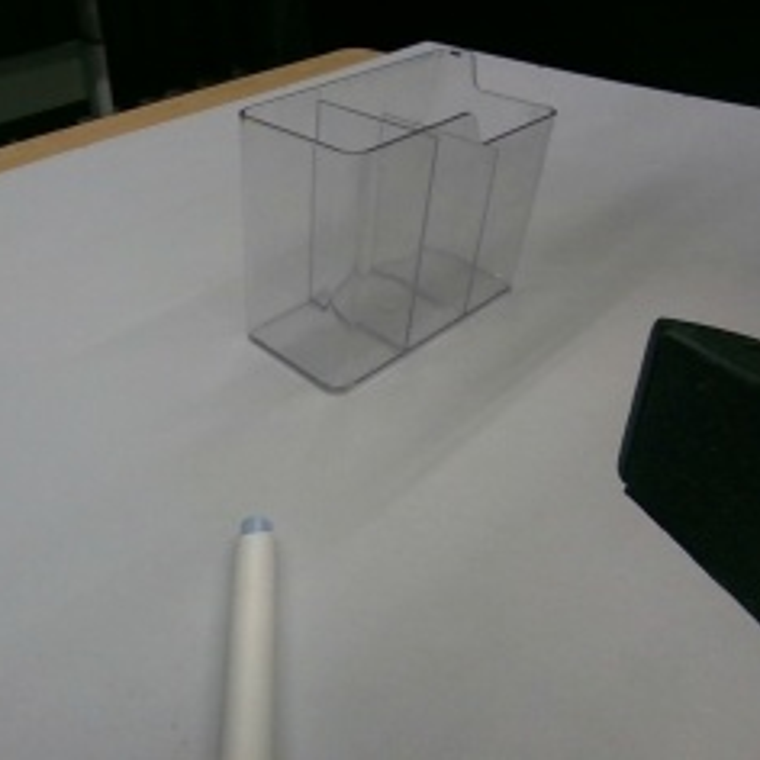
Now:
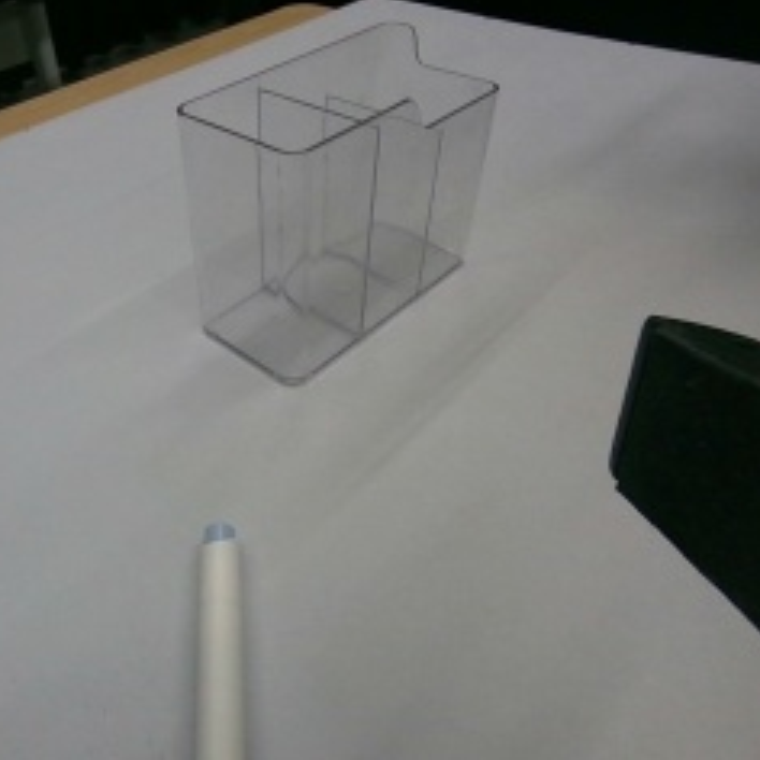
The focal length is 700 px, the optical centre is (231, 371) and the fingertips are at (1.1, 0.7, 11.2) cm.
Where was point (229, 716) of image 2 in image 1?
[260, 702]
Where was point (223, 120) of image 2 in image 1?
[283, 122]
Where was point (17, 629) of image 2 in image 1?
[41, 615]
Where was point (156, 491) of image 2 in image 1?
[193, 486]
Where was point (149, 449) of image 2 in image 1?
[188, 446]
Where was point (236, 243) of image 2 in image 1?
[286, 254]
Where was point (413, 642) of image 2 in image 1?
[450, 647]
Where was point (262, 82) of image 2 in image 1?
[321, 93]
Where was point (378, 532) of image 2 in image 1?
[418, 539]
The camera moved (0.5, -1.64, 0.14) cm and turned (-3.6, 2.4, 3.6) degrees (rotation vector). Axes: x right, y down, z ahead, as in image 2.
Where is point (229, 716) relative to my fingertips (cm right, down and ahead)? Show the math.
In image 1: (260, 702)
Lens distortion: small
Corrected for the turn = (260, 702) rotated by (3.6, -2.4, -3.6) degrees = (249, 648)
Disparity in y = 648 - 716 = -68 px
Pixels from centre = 648 - 371 = 277 px
Depth = (focal length * move down - pixels from centre * move ahead) / disparity = (700 * (-1.64) - 277 * 0.14) / (-68) = (-1148 - 38.78) / (-68) = -1186.78 / (-68) = 17.5 cm
Right of the camera = (x - centre x) * depth / focal length = (229 - 231) * 17.5 / 700 = -0.1 cm
Down from the camera = (y - centre y) * depth / focal length = (716 - 371) * 17.5 / 700 = 8.6 cm
Offset = (right, down, depth) - fingertips = (-0.1, 8.6, 17.5) - (1.1, 0.7, 11.2) = (-1.2, 7.9, 6.3) cm
Would closing now pinch that exact spot? no
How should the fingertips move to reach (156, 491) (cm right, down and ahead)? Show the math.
In image 1: (193, 486)
Lens distortion: small
Corrected for the turn = (193, 486) rotated by (3.6, -2.4, -3.6) degrees = (170, 445)
Disparity in y = 445 - 491 = -46 px
Pixels from centre = 445 - 371 = 74 px
Depth = (focal length * move down - pixels from centre * move ahead) / disparity = (700 * (-1.64) - 74 * 0.14) / (-46) = (-1148 - 10.36) / (-46) = -1158.36 / (-46) = 25.2 cm
Right of the camera = (x - centre x) * depth / focal length = (156 - 231) * 25.2 / 700 = -2.7 cm
Down from the camera = (y - centre y) * depth / focal length = (491 - 371) * 25.2 / 700 = 4.3 cm
Offset = (right, down, depth) - fingertips = (-2.7, 4.3, 25.2) - (1.1, 0.7, 11.2) = (-3.8, 3.6, 14.0) cm
Would closing now pinch that exact spot? no
